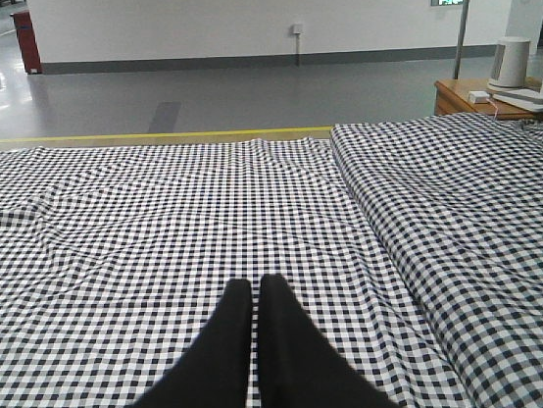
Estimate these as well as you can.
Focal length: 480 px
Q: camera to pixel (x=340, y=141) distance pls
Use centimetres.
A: 132.6
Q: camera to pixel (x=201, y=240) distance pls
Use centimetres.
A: 98.5
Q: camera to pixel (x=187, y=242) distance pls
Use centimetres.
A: 98.1
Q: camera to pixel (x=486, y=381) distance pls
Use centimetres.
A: 60.7
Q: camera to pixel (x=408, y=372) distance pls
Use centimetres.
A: 67.7
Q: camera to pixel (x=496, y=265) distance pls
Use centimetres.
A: 77.2
